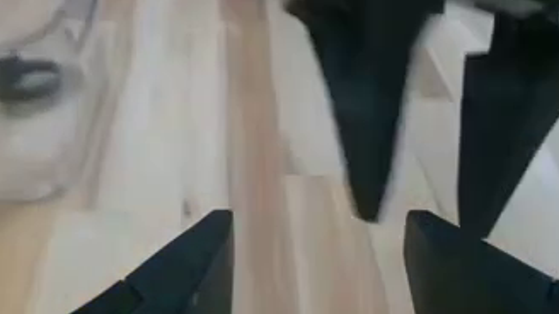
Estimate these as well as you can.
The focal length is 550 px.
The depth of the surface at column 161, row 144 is 36.2 centimetres.
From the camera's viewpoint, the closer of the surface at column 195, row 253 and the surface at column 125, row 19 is the surface at column 195, row 253.
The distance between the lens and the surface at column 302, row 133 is 37.8 centimetres.
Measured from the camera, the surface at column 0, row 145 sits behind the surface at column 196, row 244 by 26.2 centimetres.
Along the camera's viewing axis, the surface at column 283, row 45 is 46.2 centimetres out.
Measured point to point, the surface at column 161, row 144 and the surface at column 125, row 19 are 17.2 centimetres apart.
